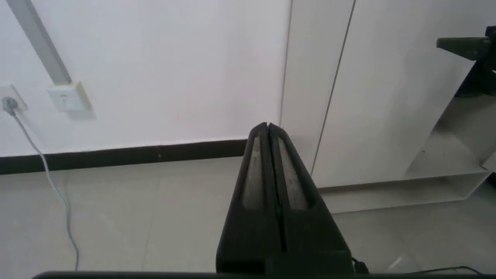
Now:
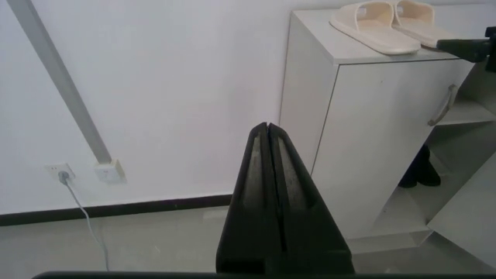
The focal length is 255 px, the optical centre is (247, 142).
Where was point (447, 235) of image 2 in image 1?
out of view
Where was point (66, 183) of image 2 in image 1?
[14, 114]
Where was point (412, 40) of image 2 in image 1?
out of view
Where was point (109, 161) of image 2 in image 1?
[68, 82]
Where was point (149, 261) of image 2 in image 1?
[124, 219]
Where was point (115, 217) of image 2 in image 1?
[84, 171]
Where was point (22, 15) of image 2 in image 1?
out of view
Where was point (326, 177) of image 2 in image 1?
[362, 45]
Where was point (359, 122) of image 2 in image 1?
out of view
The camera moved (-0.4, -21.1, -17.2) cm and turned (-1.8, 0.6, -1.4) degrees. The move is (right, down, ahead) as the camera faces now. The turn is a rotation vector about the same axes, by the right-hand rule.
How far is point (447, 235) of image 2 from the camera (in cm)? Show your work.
Match in image 1: out of view, so can't triangulate
Depth ~ 73.6 cm
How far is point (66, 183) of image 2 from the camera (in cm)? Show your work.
Match in image 1: (14, 114)
Lens distortion: small
With the camera's turn undone = (14, 114) rotated by (1.8, -0.6, 1.4) degrees = (9, 100)
Shift in y = 100 - 183 = -83 px
Pixels from centre = 100 - 142 = -42 px
Depth = (focal length * move down - pixels from centre * move ahead) / shift = (255 * (-21.1) - (-42) * (-17.2)) / (-83) = (-5380.5 - 722.4) / (-83) = -6102.9 / (-83) = 73.5 cm
